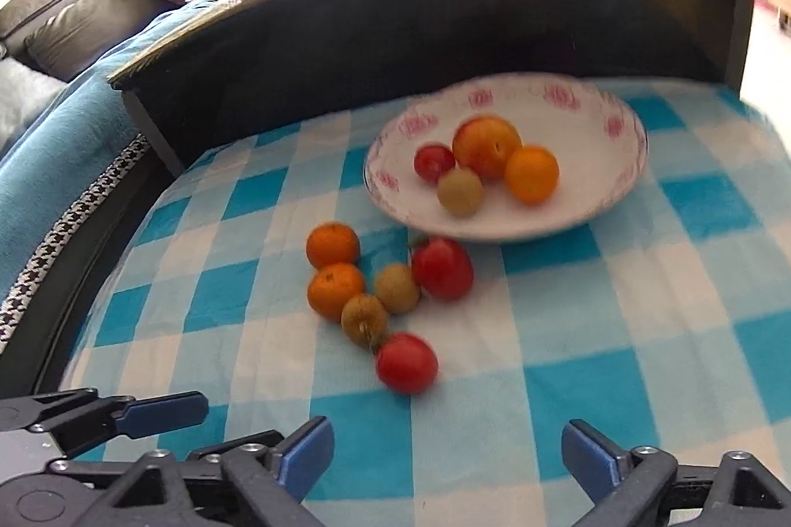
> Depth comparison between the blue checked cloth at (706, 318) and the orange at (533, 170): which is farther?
The orange.
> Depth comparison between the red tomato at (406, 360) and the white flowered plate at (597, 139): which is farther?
The white flowered plate.
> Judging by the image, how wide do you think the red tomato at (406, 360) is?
3 cm.
